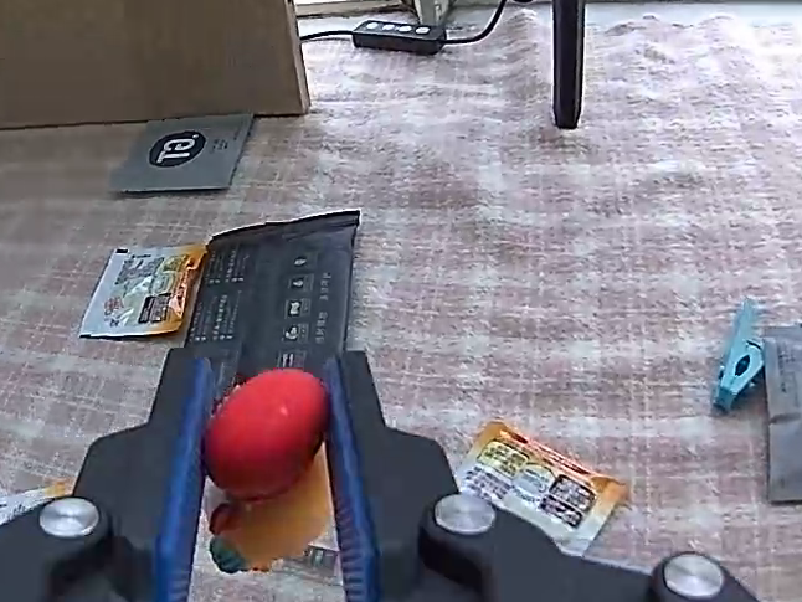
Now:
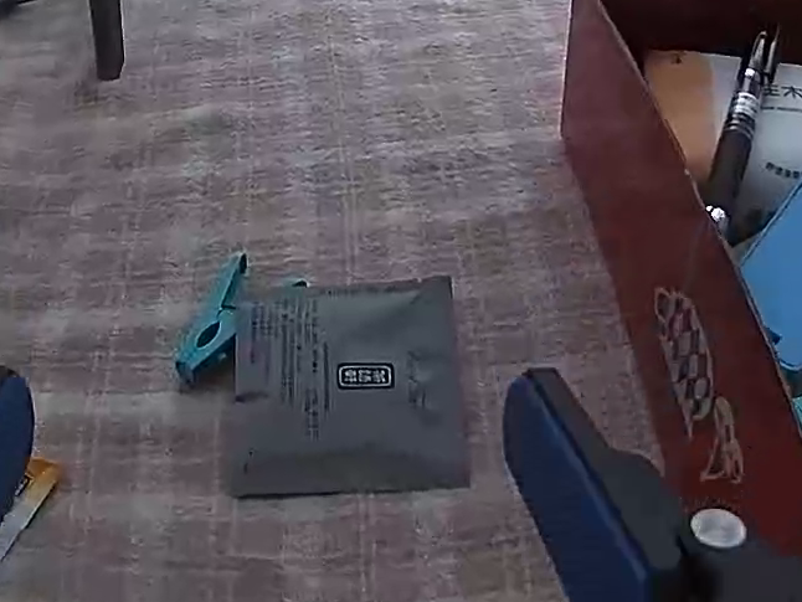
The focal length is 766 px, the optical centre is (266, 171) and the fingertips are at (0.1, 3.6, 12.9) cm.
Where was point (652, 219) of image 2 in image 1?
out of view
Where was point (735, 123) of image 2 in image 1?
out of view
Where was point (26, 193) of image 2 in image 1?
[522, 229]
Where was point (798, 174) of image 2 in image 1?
out of view
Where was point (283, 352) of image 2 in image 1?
out of view
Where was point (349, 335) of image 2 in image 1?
out of view
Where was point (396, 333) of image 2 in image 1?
out of view
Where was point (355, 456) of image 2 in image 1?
out of view
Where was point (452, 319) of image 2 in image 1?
out of view
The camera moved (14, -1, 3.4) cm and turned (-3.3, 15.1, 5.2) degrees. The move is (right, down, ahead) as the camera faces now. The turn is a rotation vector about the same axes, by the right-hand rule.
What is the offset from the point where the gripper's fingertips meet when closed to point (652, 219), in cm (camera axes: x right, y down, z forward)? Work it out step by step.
Match in image 1: out of view, so can't triangulate
Depth by eye ≈ 21.2 cm
Right of the camera ≈ 11.8 cm
Down from the camera ≈ 1.4 cm
Offset = (right, down, depth) - fingertips = (11.8, 1.4, 21.2) - (0.1, 3.6, 12.9) = (11.7, -2.2, 8.3) cm
If I closed now, would that point be between the fingertips? no
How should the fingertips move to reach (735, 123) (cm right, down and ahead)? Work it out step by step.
Match in image 1: out of view, so can't triangulate
Depth by eye ≈ 21.2 cm
Right of the camera ≈ 15.1 cm
Down from the camera ≈ -1.6 cm
Offset = (right, down, depth) - fingertips = (15.1, -1.6, 21.2) - (0.1, 3.6, 12.9) = (15.0, -5.2, 8.3) cm
If I closed now, would that point be between the fingertips? no
